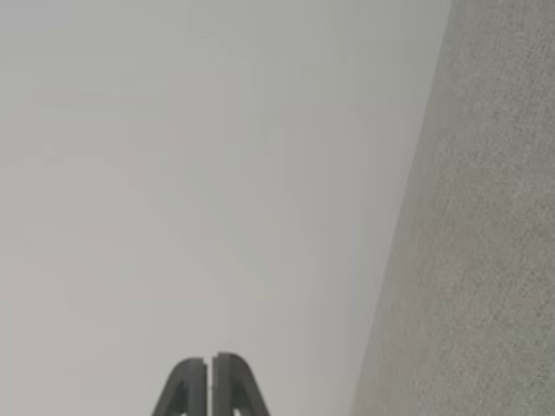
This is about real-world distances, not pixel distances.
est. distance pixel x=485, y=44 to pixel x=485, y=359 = 14.9 cm
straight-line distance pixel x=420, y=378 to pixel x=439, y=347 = 3.2 cm
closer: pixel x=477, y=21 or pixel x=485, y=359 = Pixel x=485, y=359
